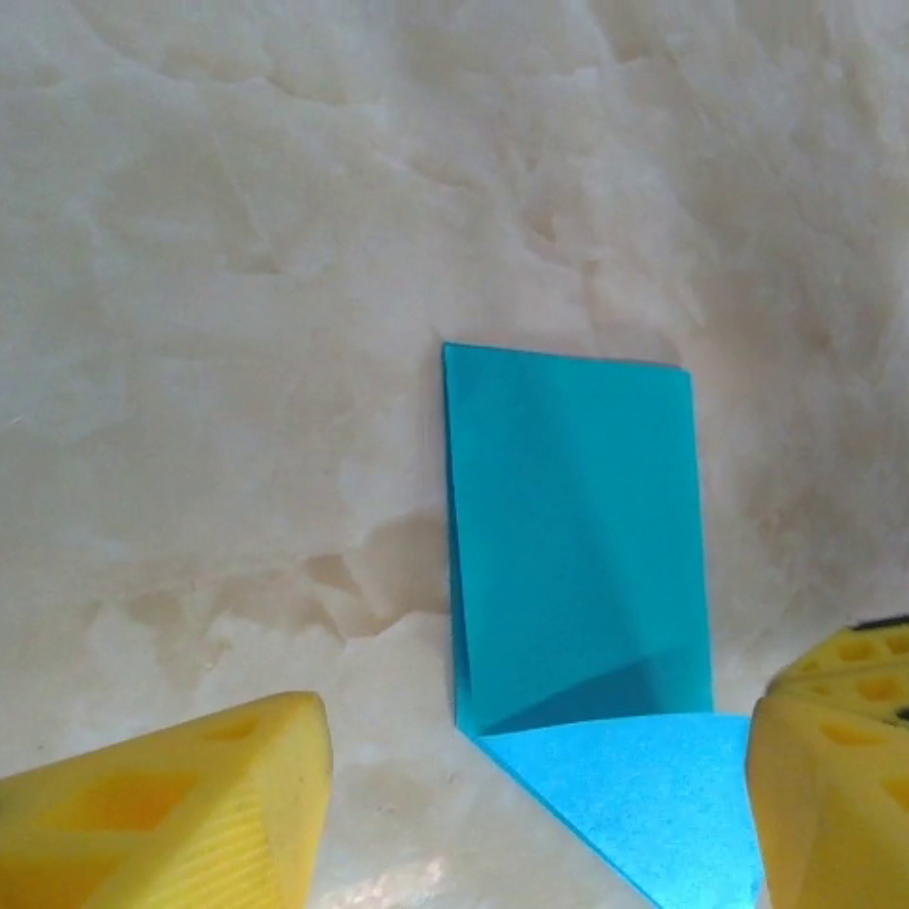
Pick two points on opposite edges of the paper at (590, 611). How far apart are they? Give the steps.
Actual size ≈ 14.9 cm
Edges: (565, 358), (616, 866)
Apparent size = √((616 - 565)² + (866 - 358)²) = 511 px
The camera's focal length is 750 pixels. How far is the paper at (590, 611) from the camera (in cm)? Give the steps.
Depth = focal length × actual size / apparent size = 750 × 14.9 / 511 = 21.9 cm
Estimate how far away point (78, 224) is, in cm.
14.3
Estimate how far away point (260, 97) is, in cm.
16.8
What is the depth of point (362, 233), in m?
0.181
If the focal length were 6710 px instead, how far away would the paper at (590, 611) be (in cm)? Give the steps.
Depth = focal length × actual size / apparent size = 6710 × 14.9 / 511 = 195.7 cm
